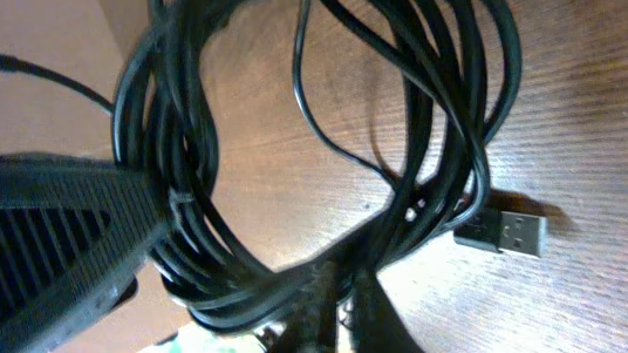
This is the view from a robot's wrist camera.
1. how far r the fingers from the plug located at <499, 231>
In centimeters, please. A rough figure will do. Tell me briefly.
From the end effector fingertips to the plug located at <499, 231> it is 6cm.
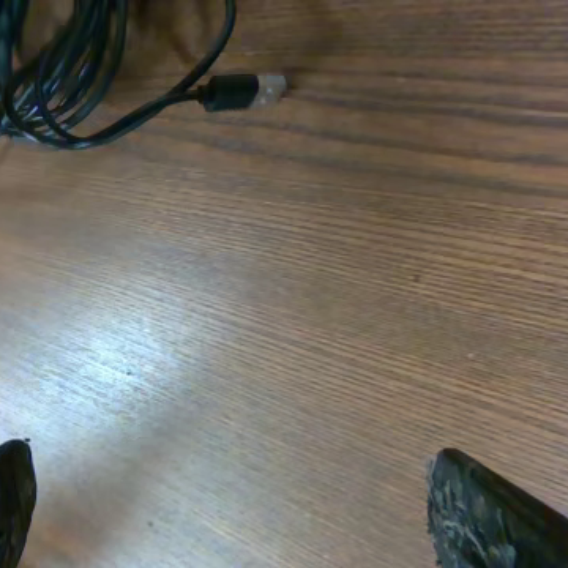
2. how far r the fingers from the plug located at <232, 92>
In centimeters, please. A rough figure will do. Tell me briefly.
From the end effector fingertips to the plug located at <232, 92> it is 13cm.
